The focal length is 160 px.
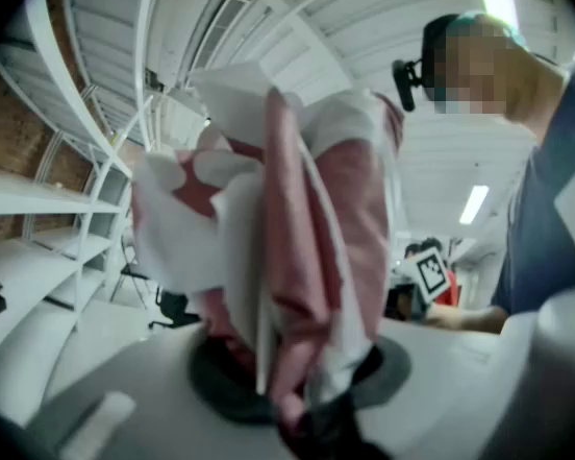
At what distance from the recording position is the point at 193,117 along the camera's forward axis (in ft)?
7.246

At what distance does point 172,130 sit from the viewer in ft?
8.814

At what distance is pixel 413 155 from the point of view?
5.350 feet

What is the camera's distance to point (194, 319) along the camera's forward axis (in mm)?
1063

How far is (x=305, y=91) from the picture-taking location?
4.509 feet

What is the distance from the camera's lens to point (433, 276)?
0.531 ft

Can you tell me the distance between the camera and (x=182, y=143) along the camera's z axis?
3.174 m

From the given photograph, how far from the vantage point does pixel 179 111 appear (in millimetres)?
2048

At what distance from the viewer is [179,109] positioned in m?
1.997
